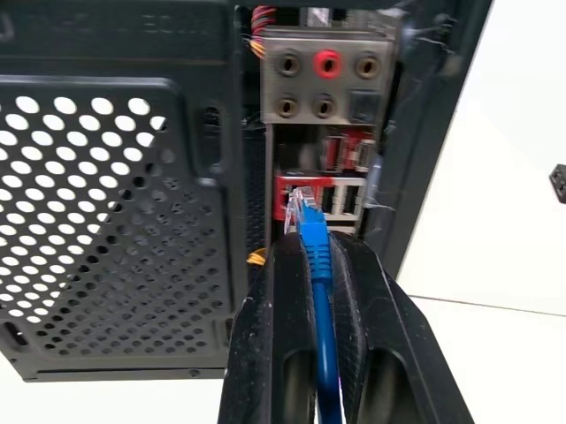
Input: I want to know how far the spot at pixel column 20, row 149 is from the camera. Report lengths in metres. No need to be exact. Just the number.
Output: 0.11
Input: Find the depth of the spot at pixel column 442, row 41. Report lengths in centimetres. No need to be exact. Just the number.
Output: 10
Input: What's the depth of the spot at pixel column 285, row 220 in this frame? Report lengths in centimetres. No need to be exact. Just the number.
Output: 14
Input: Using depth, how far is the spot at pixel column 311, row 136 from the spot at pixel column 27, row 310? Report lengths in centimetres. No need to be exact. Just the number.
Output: 15
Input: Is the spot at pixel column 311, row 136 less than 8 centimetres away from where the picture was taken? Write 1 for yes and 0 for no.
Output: 0
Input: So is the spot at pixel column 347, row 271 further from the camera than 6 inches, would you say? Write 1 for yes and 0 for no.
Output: 0
